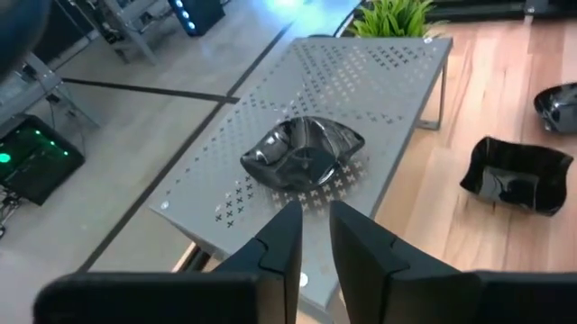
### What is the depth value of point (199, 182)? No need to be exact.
Somewhere near 0.3 meters.

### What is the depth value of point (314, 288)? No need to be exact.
Somewhere near 0.2 meters.

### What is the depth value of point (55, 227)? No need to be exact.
Somewhere near 1.9 meters.

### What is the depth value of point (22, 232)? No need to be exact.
Somewhere near 2.0 meters.

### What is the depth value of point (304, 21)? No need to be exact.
Somewhere near 2.7 meters.

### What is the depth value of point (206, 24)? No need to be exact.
Somewhere near 3.3 meters.

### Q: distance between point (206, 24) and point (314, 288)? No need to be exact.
Around 3.7 meters, point to point.

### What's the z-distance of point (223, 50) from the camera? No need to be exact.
It's roughly 2.9 meters from the lens.

